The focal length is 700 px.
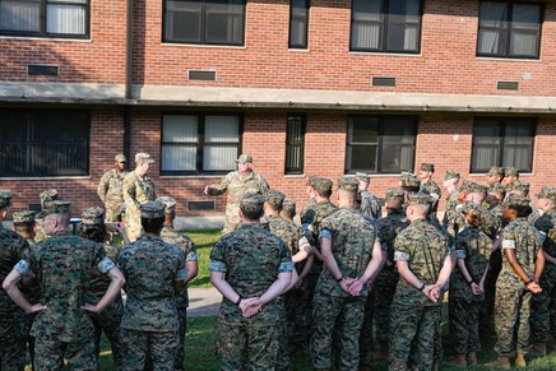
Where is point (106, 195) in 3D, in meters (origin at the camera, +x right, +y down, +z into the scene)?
(-3.23, 0.19, 12.76)

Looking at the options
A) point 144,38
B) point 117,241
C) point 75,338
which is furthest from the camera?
point 144,38

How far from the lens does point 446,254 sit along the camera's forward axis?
26.5 ft

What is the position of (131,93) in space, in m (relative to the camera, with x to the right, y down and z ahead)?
(-3.50, -2.19, 16.36)

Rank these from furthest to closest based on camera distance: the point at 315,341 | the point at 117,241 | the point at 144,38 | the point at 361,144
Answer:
the point at 361,144, the point at 144,38, the point at 117,241, the point at 315,341

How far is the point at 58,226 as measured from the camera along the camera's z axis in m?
6.14

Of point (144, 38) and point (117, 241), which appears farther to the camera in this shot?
point (144, 38)

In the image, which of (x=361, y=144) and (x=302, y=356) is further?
(x=361, y=144)

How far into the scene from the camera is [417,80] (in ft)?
65.2

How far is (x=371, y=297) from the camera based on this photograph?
8.91 m

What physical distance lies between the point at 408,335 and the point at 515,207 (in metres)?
2.56

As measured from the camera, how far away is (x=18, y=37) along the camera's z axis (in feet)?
50.0

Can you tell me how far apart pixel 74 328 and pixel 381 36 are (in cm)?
1514

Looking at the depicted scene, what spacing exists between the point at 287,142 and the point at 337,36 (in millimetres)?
2995

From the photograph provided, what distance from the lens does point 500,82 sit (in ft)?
68.9

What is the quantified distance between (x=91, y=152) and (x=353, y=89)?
23.4 feet

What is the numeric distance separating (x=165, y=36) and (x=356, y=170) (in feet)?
21.4

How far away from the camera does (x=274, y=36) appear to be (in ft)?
59.1

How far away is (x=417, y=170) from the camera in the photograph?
20091mm

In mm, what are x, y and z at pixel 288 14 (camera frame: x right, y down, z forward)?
(194, -4321, 18163)

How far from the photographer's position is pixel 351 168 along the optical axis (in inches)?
776

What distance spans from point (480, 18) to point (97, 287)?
16.9m

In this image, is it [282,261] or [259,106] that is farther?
[259,106]
